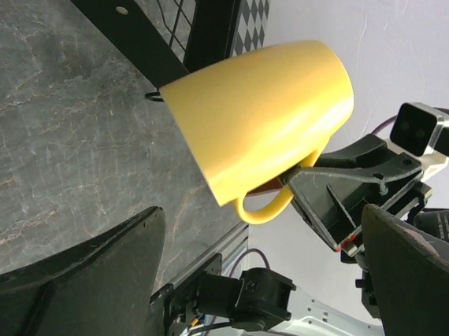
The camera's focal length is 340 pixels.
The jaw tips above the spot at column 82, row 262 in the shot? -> Yes.
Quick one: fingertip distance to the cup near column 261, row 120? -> It's 5.7 cm.
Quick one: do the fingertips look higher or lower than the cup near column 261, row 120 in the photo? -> The fingertips are lower in the photo.
